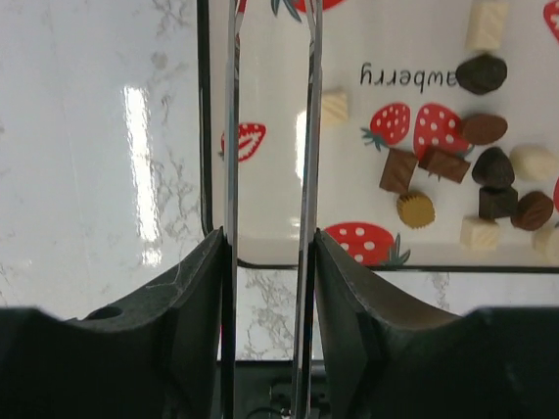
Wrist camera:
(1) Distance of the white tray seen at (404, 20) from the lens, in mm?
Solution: 291mm
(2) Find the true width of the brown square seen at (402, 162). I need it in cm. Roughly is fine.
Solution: 2cm
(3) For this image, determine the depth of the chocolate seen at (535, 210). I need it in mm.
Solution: 318mm
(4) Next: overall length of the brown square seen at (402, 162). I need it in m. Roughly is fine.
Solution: 0.03m
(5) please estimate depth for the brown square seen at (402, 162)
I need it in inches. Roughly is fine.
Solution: 12in
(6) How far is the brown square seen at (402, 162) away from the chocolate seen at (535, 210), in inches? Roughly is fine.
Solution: 5in
